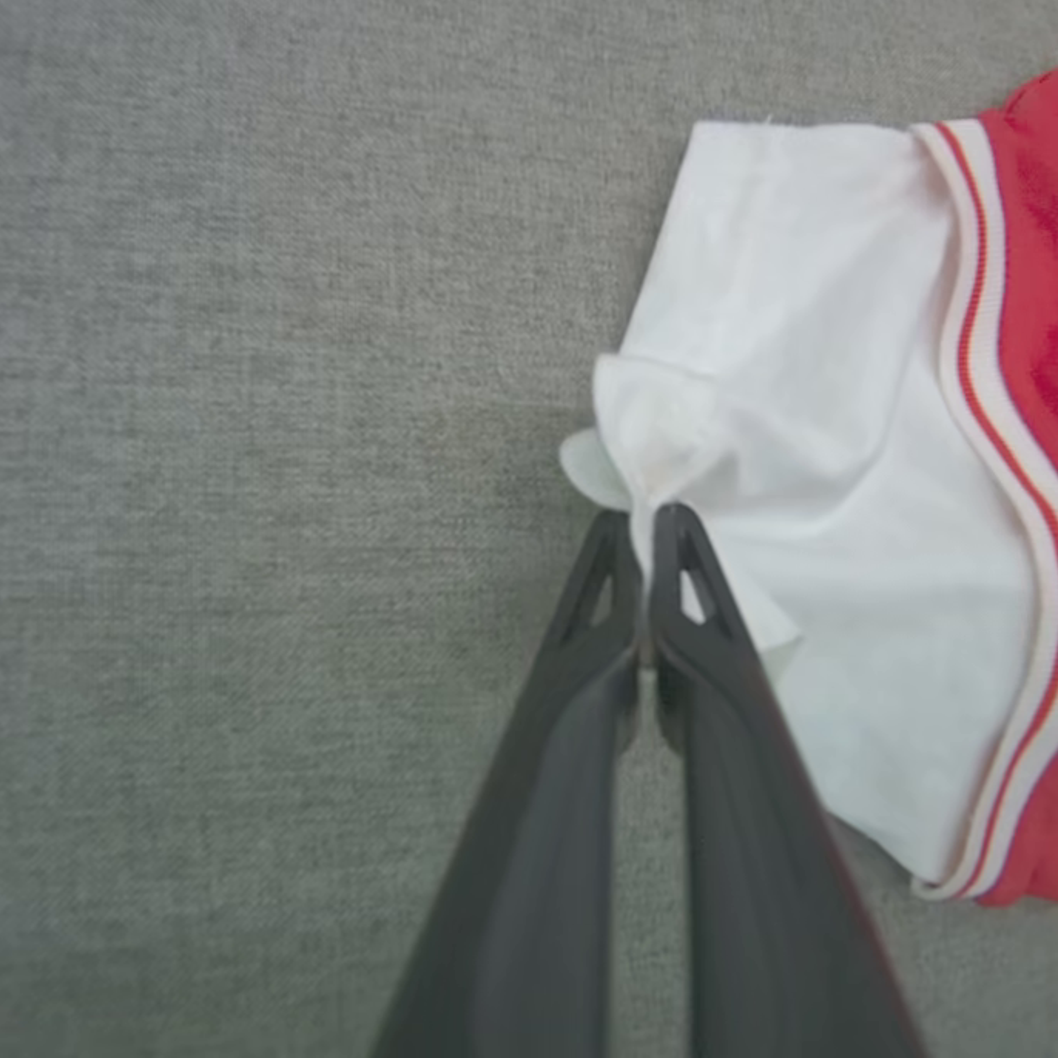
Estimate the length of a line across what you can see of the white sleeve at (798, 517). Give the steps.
Physical size ≈ 14.2 cm
Opposite edges: (709, 122), (871, 839)
Apparent size = √((871 − 709)² + (839 − 122)²) = 735 px
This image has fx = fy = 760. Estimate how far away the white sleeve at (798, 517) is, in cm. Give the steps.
Depth = focal length × physical size / apparent size = 760 × 14.2 / 735 = 14.7 cm
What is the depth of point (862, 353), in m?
0.148
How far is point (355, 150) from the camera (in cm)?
12.9
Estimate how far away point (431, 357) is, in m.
0.127
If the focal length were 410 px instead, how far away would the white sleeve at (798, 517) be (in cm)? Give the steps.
Depth = focal length × physical size / apparent size = 410 × 14.2 / 735 = 7.9 cm
